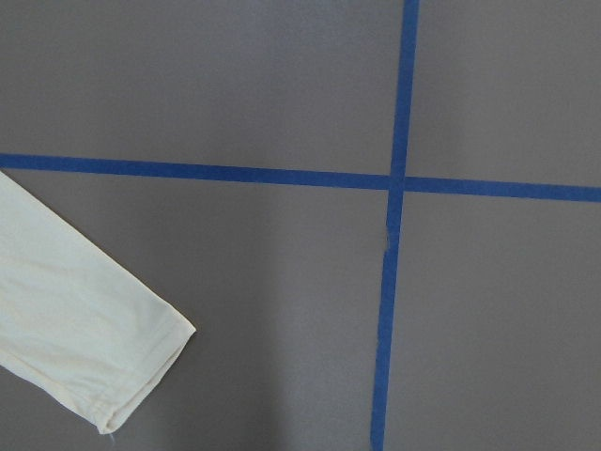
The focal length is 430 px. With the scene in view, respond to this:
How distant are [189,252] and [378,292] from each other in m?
0.13

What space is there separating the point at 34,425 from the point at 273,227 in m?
0.23

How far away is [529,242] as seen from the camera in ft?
0.96

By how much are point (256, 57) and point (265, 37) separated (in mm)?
14

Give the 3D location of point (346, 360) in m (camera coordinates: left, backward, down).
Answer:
(-0.031, -0.301, 0.094)

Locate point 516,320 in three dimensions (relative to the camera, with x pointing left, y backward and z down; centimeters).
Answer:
(-14.6, -29.6, 6.6)

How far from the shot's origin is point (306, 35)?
0.936ft

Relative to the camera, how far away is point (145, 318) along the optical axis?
0.983 ft

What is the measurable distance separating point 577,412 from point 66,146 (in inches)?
15.62

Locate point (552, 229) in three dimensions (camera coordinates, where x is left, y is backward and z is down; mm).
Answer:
(-168, -291, 4)

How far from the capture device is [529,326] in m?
0.30

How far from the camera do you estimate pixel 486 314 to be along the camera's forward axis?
0.972ft

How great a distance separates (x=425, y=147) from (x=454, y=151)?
0.02 meters

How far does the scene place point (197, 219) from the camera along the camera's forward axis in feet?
0.97

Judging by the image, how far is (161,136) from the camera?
0.29 metres

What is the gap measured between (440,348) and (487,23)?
218 millimetres

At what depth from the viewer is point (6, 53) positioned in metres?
0.29

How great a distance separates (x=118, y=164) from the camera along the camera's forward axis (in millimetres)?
295
